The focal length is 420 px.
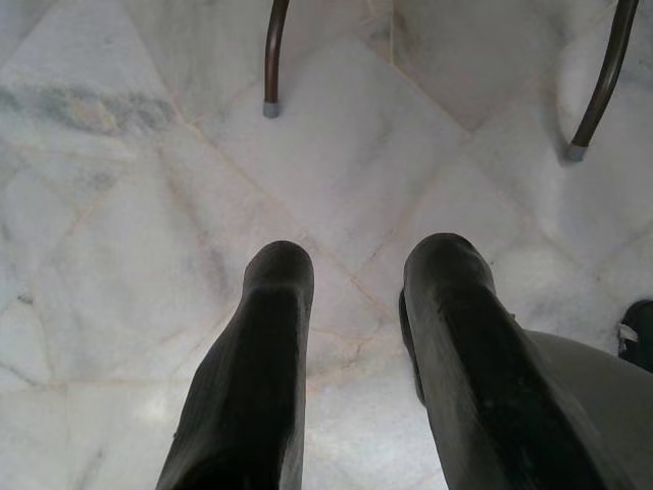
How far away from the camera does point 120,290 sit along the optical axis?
2.262 ft

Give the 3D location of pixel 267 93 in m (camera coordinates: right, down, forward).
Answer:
(-0.092, -0.221, 0.623)

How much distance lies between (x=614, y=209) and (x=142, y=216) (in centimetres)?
70.9

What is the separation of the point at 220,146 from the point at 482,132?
0.397 m

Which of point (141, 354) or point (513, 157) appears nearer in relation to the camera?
point (513, 157)

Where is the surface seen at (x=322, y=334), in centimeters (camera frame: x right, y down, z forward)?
(-1.2, 13.5, 63.7)

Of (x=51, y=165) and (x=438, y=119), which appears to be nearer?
(x=438, y=119)

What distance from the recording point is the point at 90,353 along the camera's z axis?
0.695 metres

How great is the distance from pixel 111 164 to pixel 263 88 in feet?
0.926

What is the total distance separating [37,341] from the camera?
27.94 inches

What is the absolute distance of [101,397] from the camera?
0.691 meters

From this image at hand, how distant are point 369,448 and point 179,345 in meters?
0.332

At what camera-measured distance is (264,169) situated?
0.658 metres

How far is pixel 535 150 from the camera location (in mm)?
609

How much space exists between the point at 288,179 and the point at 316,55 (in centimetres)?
19.6

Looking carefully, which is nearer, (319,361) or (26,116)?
(319,361)

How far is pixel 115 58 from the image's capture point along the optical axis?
2.318 ft

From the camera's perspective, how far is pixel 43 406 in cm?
70.5

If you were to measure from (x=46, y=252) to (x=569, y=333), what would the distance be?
0.829 meters

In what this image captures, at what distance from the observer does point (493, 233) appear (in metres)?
0.611

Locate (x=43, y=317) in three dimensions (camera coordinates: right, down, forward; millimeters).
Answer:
(-481, 123, 709)
